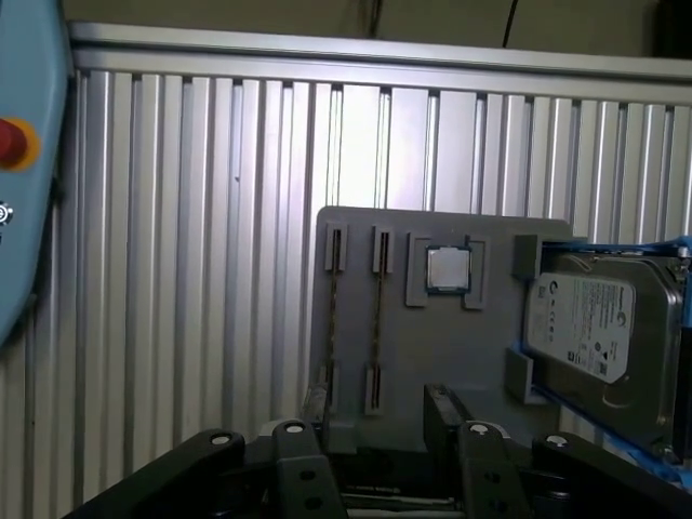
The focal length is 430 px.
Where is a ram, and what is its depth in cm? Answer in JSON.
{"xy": [377, 314], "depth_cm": 34.3}
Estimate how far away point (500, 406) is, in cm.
35.0
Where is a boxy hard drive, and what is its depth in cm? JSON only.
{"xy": [596, 330], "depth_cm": 25.6}
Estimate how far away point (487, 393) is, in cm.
35.0
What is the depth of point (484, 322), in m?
0.35
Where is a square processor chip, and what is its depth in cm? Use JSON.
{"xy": [447, 269], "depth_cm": 33.4}
